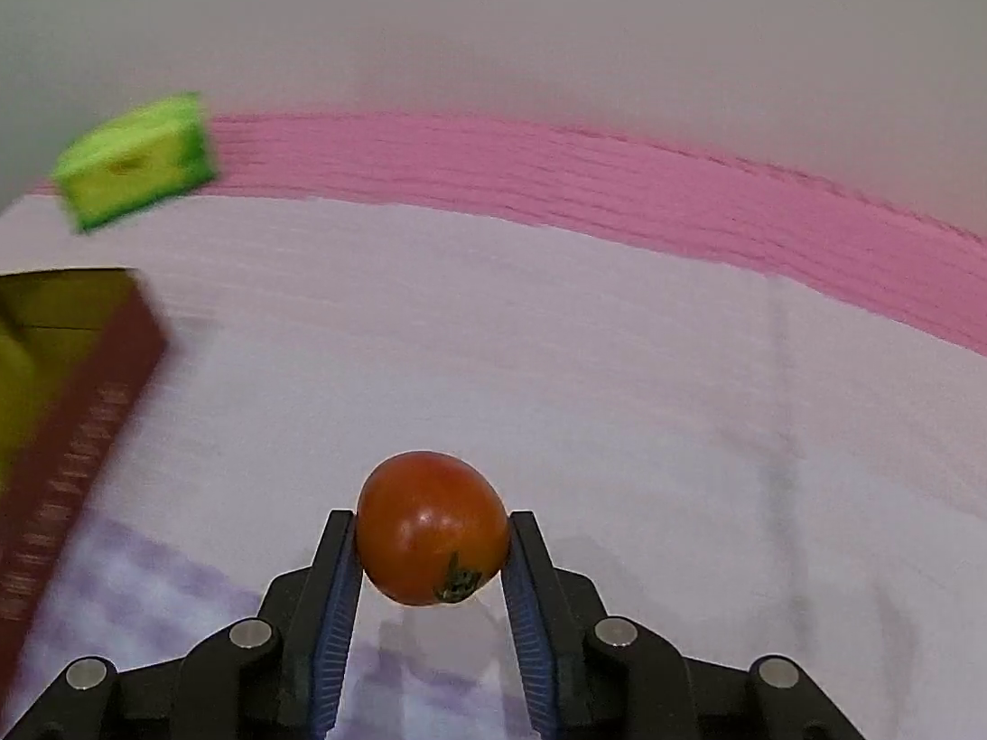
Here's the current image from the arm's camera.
the depth at the small orange fruit at (430, 519)?
=> 102 mm.
What's the small orange fruit at (430, 519)'s width?
=> 31 mm.
